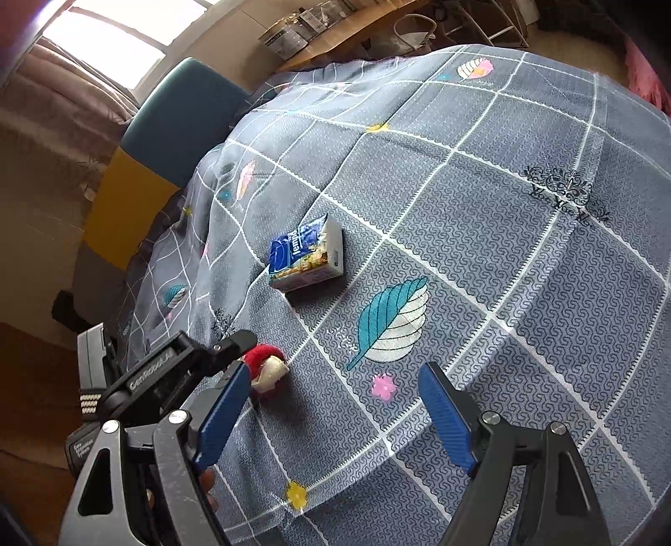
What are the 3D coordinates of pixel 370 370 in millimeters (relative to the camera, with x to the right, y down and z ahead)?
(27, 56, 181)

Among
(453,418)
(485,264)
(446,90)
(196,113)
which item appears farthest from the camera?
(196,113)

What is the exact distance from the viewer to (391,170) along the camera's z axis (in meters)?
0.222

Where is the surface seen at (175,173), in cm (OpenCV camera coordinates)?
(-51.1, -38.7, 65.2)

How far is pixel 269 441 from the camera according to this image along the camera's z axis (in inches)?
8.46

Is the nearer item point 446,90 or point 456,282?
point 456,282

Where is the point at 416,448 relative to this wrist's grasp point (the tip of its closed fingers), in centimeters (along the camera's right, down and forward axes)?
(5.2, 6.3, 0.9)

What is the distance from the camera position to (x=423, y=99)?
0.227 m

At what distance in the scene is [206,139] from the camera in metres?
0.633

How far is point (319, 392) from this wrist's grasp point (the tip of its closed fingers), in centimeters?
8.4

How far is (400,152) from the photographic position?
0.725ft

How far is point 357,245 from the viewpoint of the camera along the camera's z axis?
0.727ft

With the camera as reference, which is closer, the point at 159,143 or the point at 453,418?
the point at 453,418

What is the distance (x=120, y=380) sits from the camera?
0.103m

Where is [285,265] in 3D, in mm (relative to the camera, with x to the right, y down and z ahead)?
(-44, -26, 232)

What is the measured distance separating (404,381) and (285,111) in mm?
476

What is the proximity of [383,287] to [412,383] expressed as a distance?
75mm

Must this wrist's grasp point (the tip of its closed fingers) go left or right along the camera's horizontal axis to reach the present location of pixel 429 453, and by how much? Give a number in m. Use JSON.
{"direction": "right", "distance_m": 0.060}

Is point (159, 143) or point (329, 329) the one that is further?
point (159, 143)

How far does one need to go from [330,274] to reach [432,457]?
163mm

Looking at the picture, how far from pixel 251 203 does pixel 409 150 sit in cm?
21.9

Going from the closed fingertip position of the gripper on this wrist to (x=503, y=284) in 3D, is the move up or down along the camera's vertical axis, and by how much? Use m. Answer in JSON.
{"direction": "up", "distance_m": 0.043}

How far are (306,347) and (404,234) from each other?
127mm

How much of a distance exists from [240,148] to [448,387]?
0.482 m

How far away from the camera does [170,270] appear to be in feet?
1.776

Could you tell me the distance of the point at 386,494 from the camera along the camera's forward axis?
0.446 feet

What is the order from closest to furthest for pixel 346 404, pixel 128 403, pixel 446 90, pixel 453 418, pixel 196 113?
1. pixel 453 418
2. pixel 128 403
3. pixel 346 404
4. pixel 446 90
5. pixel 196 113
